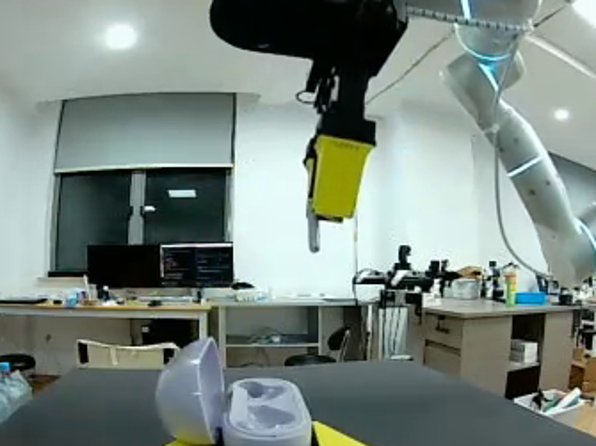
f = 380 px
point (413, 237) camera range (meters) = 3.04
the lid located at (191, 390)-point (509, 208) closer to camera = lid located at (191, 390)
point (555, 96) observed depth (meters) = 2.53
point (493, 324) distance to camera (meters) = 1.75
